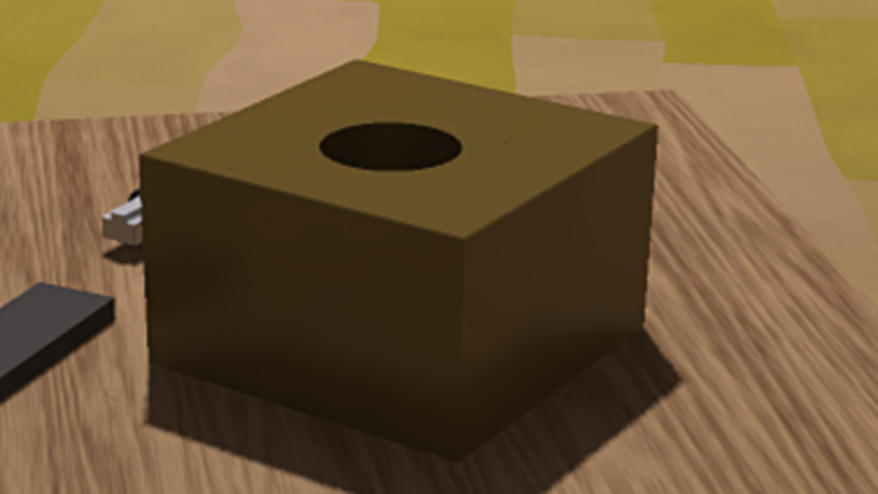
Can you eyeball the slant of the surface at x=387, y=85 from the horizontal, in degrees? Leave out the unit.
0
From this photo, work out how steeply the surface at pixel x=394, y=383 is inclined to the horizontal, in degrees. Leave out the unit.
90
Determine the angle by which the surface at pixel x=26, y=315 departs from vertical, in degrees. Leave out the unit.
90
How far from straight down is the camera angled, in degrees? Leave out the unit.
67
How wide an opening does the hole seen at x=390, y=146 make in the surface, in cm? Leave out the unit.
3.6
